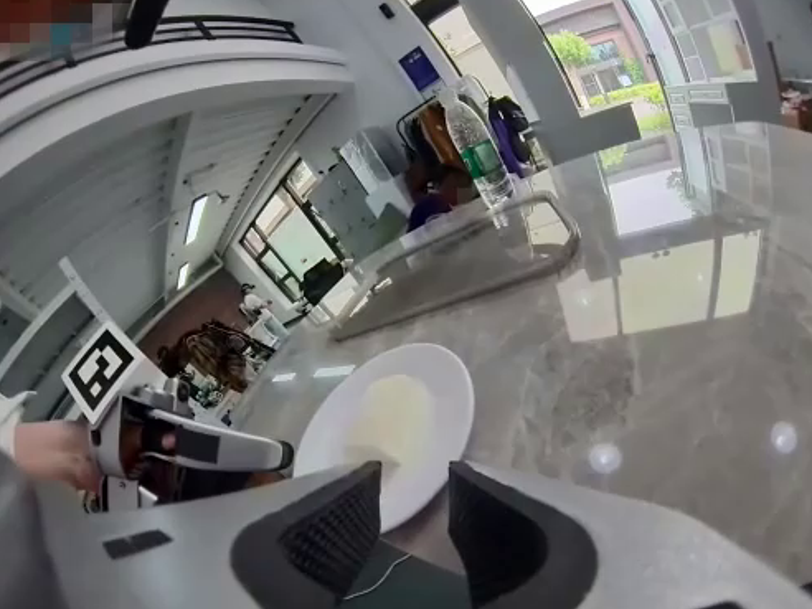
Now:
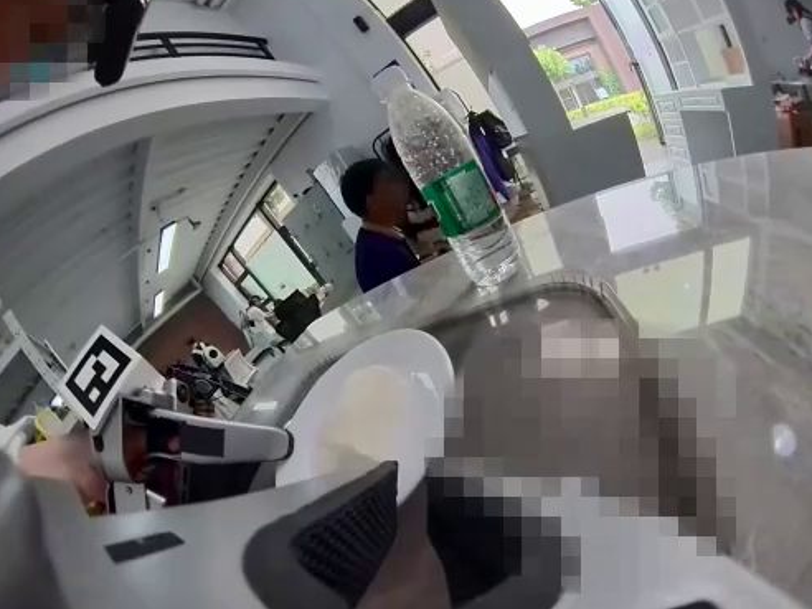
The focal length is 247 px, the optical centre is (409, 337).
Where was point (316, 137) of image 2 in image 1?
[341, 118]
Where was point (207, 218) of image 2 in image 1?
[234, 193]
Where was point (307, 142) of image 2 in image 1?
[333, 122]
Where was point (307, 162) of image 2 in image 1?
[332, 141]
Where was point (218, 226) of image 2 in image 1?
[242, 202]
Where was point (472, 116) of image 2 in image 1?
[492, 101]
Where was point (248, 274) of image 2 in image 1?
[269, 250]
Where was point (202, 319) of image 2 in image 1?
[222, 292]
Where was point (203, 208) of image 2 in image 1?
[231, 183]
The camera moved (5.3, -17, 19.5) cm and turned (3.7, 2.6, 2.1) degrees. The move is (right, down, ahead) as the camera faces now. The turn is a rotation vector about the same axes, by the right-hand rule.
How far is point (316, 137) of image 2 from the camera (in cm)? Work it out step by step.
Match in image 1: (341, 118)
Lens distortion: too large to triangulate
Depth ≈ 251.6 cm
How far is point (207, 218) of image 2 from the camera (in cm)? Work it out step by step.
Match in image 1: (234, 193)
Lens distortion: too large to triangulate
Depth ≈ 321.4 cm
